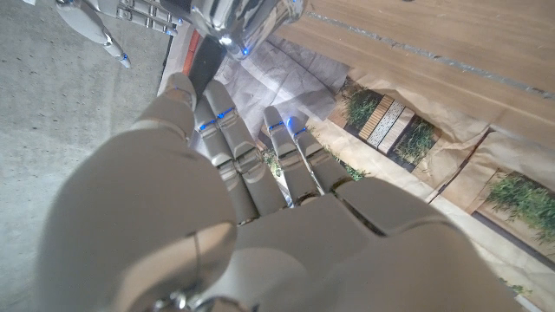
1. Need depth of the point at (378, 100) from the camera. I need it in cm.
About 52.9 cm from the camera.
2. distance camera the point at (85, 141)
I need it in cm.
81.8 cm or so.
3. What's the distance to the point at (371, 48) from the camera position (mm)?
That's 352 mm.
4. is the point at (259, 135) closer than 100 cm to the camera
yes
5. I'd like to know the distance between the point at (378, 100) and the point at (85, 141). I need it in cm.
That's roughly 112.0 cm.
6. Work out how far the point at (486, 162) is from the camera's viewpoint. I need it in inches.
It's roughly 17.8 in from the lens.
